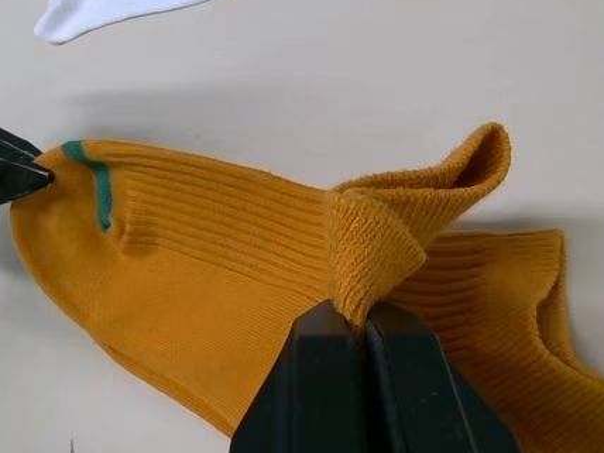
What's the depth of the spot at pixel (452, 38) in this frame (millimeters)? 197 mm.
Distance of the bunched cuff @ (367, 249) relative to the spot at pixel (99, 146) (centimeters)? I'd say 15.2 cm.
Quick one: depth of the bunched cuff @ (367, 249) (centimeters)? Estimated at 8.9 cm.
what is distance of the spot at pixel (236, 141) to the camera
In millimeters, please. Close to 231 mm.
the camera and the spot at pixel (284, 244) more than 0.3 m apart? No.
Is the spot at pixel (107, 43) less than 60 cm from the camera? Yes.
